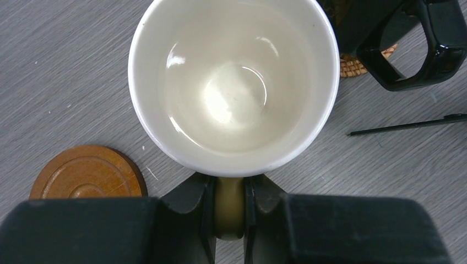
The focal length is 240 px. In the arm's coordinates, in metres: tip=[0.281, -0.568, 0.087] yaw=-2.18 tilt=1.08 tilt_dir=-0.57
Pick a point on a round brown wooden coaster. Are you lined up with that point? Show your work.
Round brown wooden coaster: pixel (90, 171)
Spot straight below the gripper: (229, 162)
Error right in the image ≈ -0.131 m
Error up in the image ≈ -0.003 m
Image right, in the arm's axes = (cos(yaw), sin(yaw)) = (cos(-2.18), sin(-2.18)) = (-0.572, -0.820)
Image up, in the arm's axes = (-sin(yaw), cos(yaw)) = (0.820, -0.572)
Move = error right * image right + error up * image up = -0.131 * (-0.572, -0.820) + (-0.003) * (0.820, -0.572) = (0.072, 0.109) m
Target = tip + move = (0.281, -0.568) + (0.072, 0.109) = (0.353, -0.459) m
Length of the move = sqrt(0.072^2 + 0.109^2) = 0.131 m
Lined up (within 0.02 m)? 0.131 >= 0.02, so no
